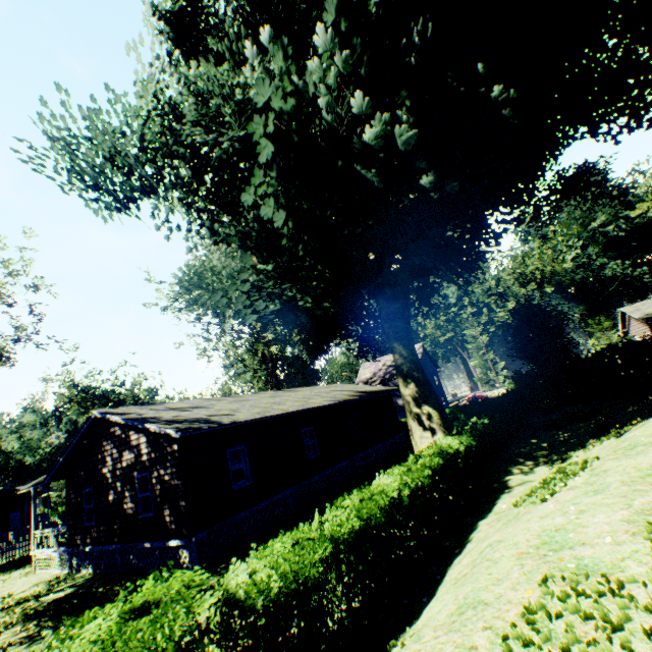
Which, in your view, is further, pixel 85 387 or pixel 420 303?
pixel 85 387

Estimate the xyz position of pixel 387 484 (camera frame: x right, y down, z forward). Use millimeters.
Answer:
(1554, 3994, 8219)

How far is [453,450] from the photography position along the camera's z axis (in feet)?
36.8

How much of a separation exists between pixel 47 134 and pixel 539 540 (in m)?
15.6

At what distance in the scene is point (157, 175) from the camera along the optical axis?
454 inches

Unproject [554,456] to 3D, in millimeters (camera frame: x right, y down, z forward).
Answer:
(8380, 4797, 11945)

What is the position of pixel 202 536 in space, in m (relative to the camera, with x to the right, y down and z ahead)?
(-4.30, 7.31, 11.32)

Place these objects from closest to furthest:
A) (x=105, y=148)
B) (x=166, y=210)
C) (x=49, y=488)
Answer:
(x=105, y=148) < (x=166, y=210) < (x=49, y=488)

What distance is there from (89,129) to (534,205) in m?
24.8

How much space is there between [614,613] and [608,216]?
3166 inches

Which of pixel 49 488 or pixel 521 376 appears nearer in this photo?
pixel 521 376

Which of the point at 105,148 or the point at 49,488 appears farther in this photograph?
the point at 49,488

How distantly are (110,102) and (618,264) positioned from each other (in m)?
79.2

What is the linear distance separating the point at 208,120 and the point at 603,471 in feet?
39.7

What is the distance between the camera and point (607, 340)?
64.4 metres

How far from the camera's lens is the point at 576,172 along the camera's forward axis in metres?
20.4

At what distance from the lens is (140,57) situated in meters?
9.65

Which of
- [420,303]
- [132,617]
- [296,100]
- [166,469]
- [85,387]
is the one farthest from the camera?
[85,387]

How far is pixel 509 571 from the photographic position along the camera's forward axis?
14.0ft

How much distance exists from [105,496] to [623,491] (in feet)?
58.9

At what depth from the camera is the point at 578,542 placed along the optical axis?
4102mm

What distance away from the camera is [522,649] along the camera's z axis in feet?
9.92

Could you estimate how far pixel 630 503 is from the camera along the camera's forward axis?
427 cm
